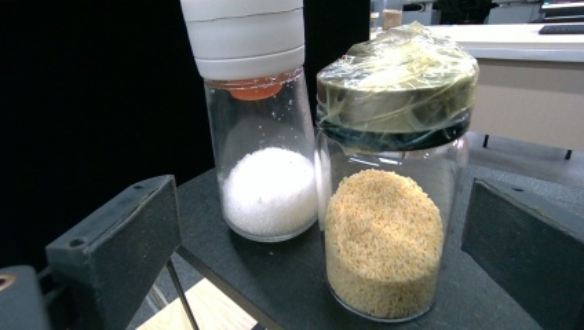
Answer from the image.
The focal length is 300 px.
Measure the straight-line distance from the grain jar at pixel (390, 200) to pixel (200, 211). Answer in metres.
0.157
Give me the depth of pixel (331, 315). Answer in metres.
0.141
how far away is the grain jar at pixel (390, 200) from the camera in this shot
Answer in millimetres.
108
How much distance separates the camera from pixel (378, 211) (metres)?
0.112
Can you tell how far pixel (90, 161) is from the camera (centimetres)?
99.6
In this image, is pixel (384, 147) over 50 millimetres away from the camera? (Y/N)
Y.
